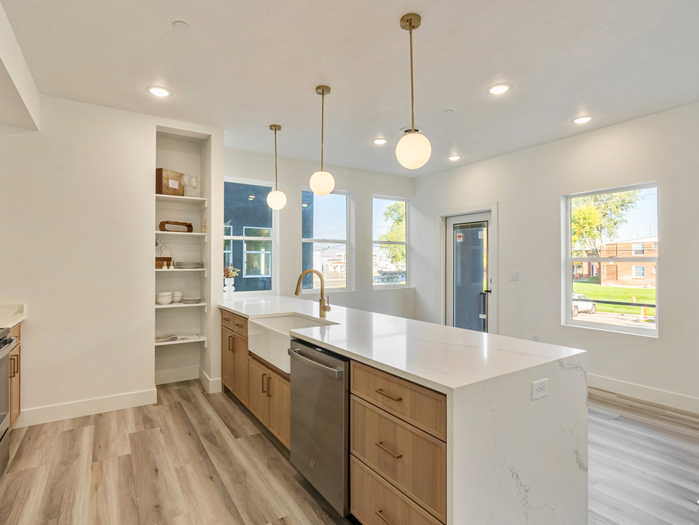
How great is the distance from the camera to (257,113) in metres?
3.41

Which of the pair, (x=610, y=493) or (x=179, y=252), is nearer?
(x=610, y=493)

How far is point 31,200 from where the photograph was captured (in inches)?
114

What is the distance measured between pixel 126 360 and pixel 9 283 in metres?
1.06

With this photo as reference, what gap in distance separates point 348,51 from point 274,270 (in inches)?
119

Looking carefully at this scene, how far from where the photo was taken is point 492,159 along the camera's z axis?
16.3 feet

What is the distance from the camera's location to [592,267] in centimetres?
407

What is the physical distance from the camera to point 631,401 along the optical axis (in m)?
3.55

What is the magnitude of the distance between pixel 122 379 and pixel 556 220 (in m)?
4.65

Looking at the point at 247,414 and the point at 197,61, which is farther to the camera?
the point at 247,414

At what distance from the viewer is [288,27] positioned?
2170 millimetres

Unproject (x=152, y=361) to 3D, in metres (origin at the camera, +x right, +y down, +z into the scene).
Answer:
(-1.81, 0.91, 3.42)

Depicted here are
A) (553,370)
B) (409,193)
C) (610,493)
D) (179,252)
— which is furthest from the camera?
(409,193)

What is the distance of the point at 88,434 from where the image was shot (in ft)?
9.11

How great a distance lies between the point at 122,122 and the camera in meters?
3.27

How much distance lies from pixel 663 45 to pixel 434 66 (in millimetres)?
1370

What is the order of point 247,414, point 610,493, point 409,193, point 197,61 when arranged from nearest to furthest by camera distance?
point 610,493 → point 197,61 → point 247,414 → point 409,193

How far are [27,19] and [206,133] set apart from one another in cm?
172

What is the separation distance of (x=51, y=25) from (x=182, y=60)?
0.70 meters

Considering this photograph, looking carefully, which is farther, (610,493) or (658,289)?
(658,289)

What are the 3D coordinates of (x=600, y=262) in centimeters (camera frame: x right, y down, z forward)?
(260, 0, 400)

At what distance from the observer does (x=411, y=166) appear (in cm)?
215

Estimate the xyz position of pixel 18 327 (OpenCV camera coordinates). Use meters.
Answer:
(-2.50, 0.49, 2.77)
